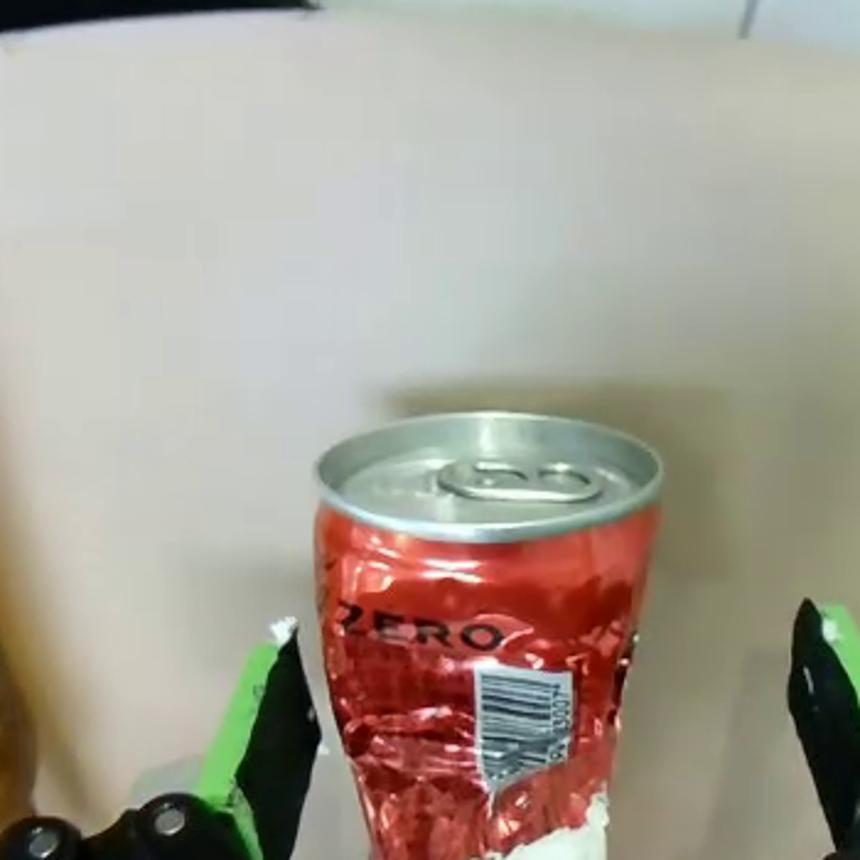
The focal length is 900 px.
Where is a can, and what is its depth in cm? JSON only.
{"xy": [482, 536], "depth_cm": 11.4}
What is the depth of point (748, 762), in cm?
17.2
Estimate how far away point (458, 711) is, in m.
0.122
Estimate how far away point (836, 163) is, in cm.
13.7
